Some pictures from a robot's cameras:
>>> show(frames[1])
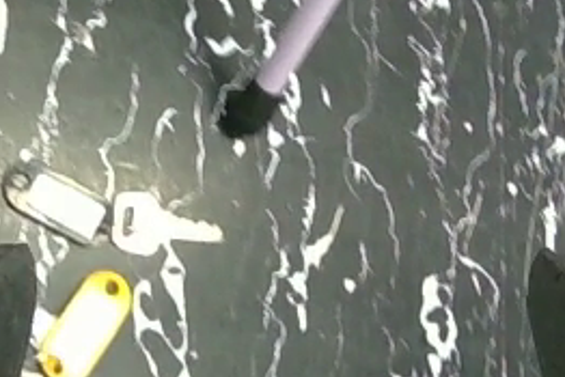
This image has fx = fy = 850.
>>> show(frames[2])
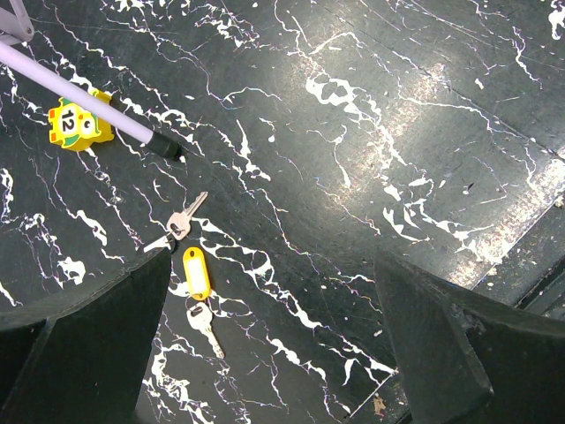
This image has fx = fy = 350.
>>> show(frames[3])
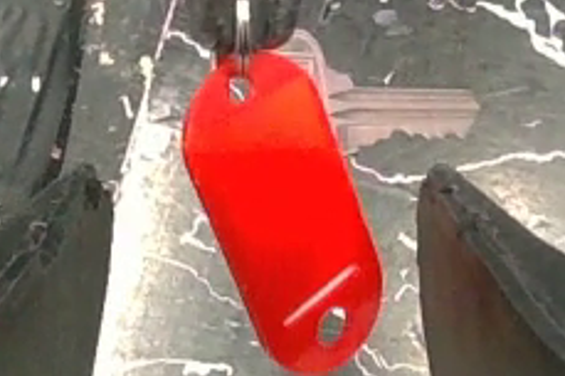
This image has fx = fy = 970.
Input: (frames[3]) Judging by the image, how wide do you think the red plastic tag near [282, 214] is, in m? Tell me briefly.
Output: Around 0.021 metres, I'd say.
